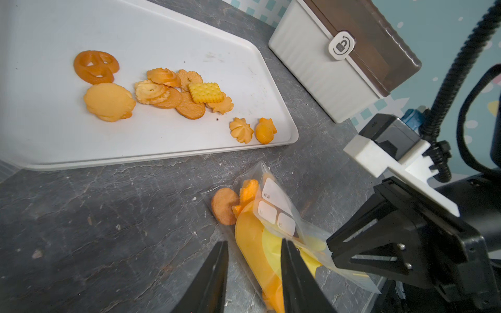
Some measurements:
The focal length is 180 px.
<question>The white tray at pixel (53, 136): lateral and vertical shift needed to align the TCP? (in cm)</question>
<answer>Left: 17.6 cm; up: 3.0 cm.</answer>
<question>Is the ziploc bag at pixel (270, 221) beyond where the jaws end up after a 4 cm advance along their pointing direction? Write 1 for yes and 0 for no.</question>
<answer>1</answer>
<question>Which direction and how far sideways to align the fingertips with the ziploc bag at pixel (270, 221)? (in cm)</question>
<answer>Right: 2.0 cm.</answer>
<question>How far ahead of the fingertips, in the direction they point, is the white tray? (in cm)</question>
<answer>Around 8.1 cm.</answer>
